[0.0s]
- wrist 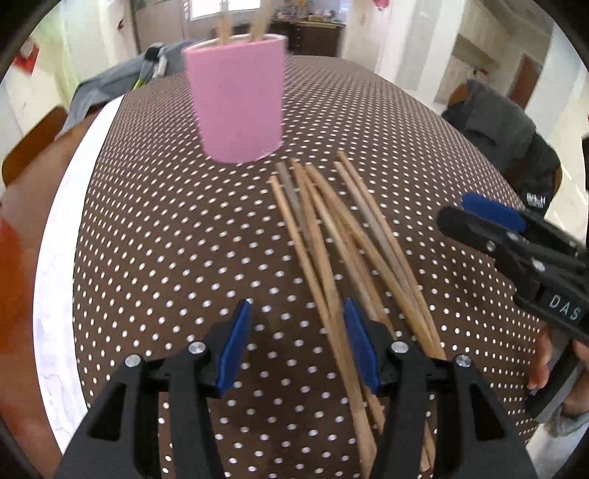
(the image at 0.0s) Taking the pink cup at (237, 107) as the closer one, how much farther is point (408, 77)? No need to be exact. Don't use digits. Two thousand sixty-four millimetres
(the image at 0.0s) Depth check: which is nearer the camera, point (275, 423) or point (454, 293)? Point (275, 423)
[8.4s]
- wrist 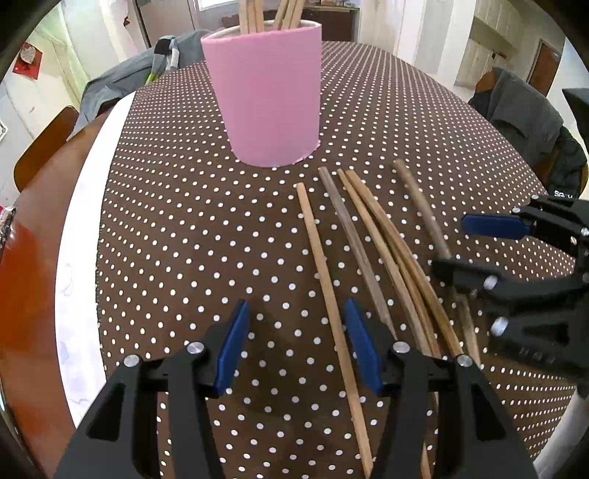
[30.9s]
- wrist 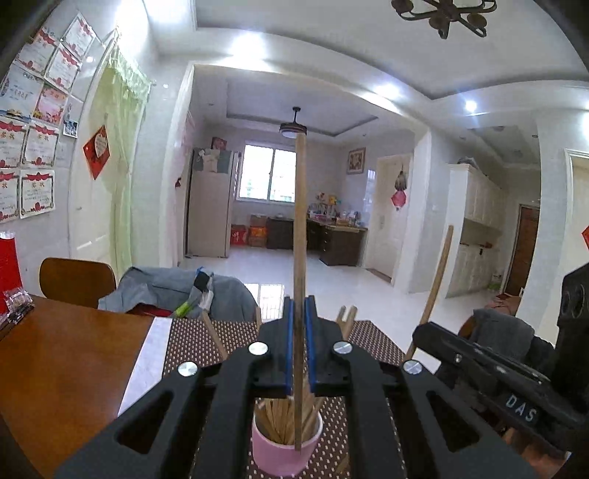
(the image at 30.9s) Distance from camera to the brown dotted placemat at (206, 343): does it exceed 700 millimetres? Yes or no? No
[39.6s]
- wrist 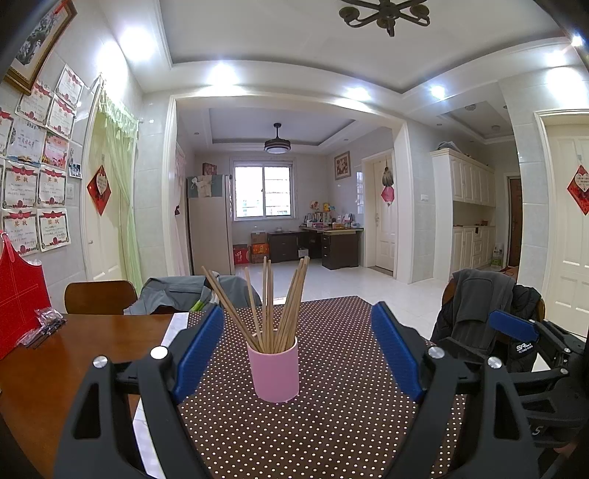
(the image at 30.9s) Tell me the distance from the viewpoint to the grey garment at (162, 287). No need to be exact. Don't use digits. Six hundred thirty-one millimetres
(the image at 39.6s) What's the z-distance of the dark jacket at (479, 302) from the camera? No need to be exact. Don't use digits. Five hundred eighty-four millimetres
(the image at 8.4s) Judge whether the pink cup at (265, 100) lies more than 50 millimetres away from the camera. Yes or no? Yes
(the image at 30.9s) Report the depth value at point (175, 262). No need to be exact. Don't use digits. Two thousand five hundred twenty-three millimetres
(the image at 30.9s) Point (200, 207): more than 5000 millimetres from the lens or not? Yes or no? No
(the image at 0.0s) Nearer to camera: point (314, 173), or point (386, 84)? Point (314, 173)
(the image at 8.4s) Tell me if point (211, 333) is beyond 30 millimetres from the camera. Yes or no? Yes
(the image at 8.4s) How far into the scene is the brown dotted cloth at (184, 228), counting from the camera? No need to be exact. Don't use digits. One hundred fifty-one millimetres
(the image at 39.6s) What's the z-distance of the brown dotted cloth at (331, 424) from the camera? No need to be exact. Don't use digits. Two hundred sixty-two millimetres
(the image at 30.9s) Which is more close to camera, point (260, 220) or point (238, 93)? Point (238, 93)
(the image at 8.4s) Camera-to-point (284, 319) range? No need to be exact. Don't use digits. One hundred twenty-three millimetres
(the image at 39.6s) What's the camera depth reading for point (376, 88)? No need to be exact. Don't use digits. Two thousand one hundred ninety millimetres
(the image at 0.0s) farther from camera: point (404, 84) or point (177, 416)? Point (404, 84)
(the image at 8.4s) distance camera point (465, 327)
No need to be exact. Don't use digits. One hundred twelve millimetres
